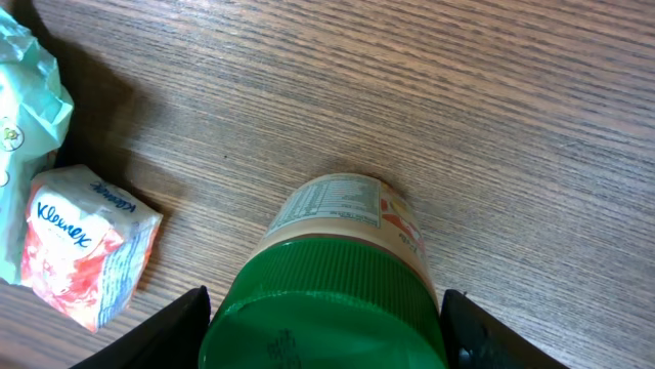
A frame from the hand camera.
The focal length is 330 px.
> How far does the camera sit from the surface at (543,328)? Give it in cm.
16.1 cm
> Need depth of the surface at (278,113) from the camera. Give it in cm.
14.6 cm
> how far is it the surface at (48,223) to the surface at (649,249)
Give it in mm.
262 mm
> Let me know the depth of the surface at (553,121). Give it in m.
0.129 m
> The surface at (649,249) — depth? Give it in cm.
13.9 cm
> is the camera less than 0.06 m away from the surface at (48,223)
no
